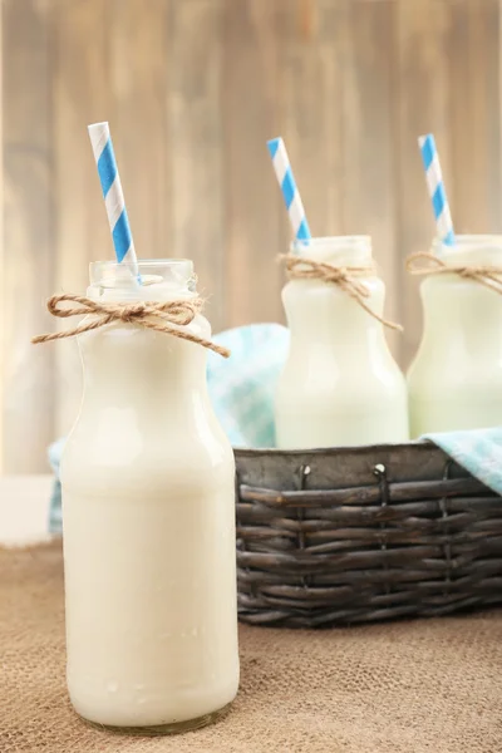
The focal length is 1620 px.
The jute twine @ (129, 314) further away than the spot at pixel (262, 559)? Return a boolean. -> False
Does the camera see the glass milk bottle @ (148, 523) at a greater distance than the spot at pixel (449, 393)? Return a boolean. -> False
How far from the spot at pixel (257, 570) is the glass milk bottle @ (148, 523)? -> About 11.3 cm.
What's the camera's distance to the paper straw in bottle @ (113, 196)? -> About 49.4 cm.
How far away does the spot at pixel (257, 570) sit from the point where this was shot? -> About 58.2 cm.
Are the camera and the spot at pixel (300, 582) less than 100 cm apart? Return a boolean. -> True
